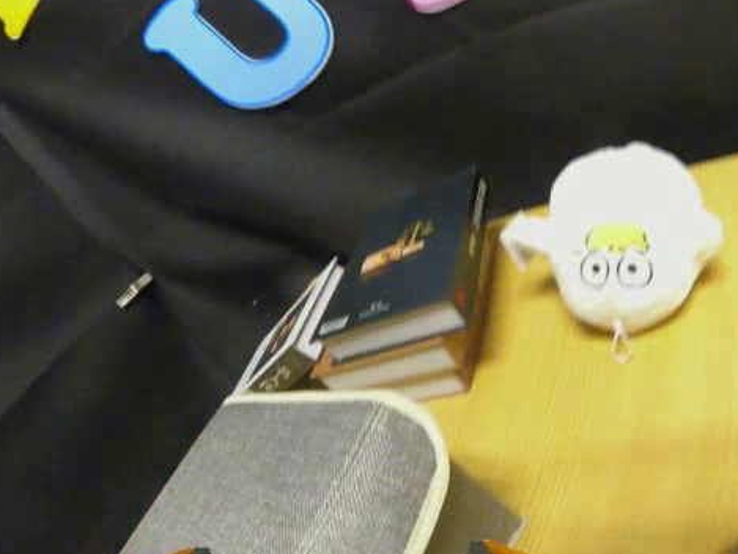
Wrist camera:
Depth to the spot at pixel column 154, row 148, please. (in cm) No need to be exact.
roughly 95 cm
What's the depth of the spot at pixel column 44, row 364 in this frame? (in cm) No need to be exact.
roughly 95 cm
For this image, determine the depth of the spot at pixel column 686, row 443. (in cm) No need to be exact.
roughly 30 cm
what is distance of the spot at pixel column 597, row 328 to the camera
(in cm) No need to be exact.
roughly 45 cm
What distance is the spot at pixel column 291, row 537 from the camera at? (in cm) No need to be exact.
roughly 21 cm
